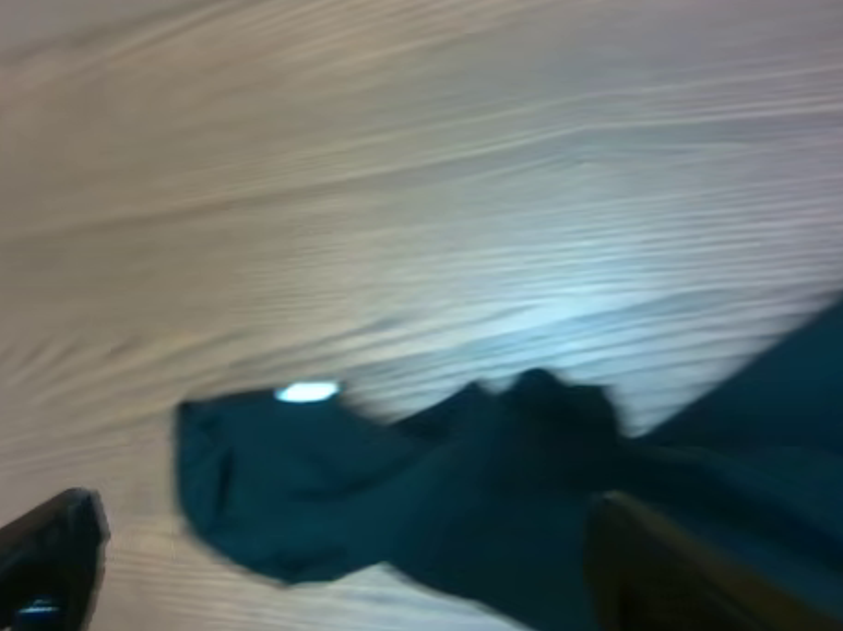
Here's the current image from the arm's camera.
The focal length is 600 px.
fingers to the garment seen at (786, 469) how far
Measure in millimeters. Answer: 260
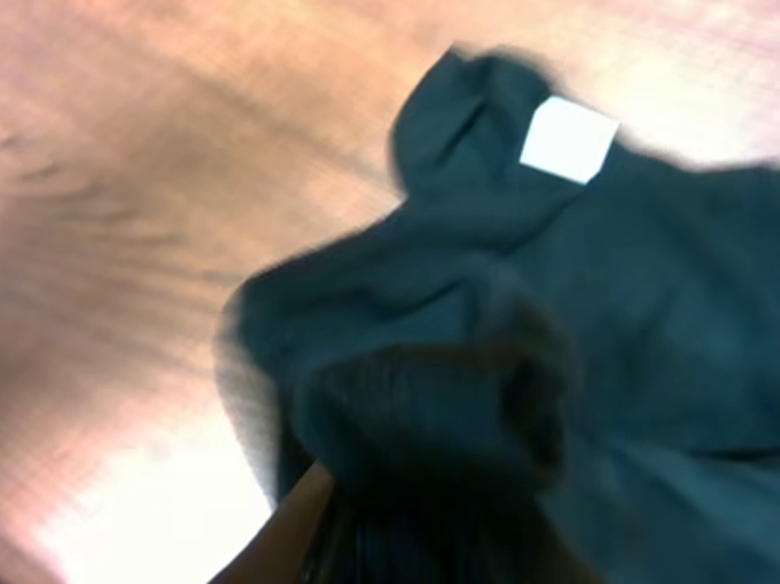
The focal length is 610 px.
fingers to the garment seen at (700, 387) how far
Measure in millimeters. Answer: 237
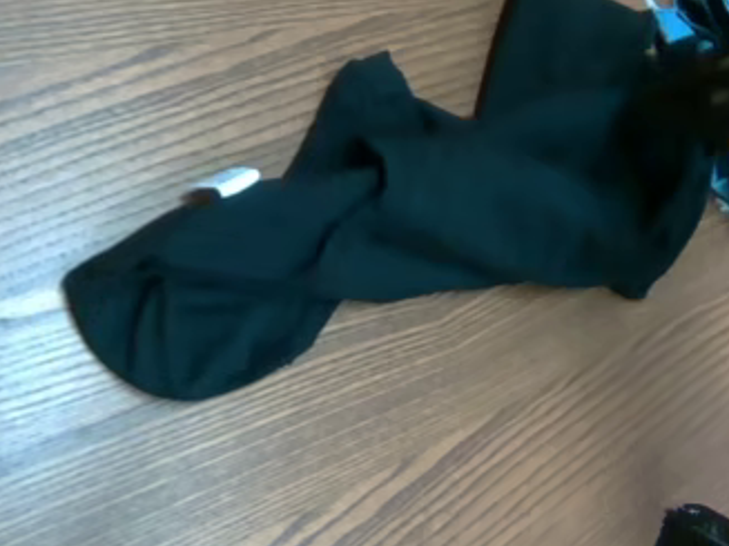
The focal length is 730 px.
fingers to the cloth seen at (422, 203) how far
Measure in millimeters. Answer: 359
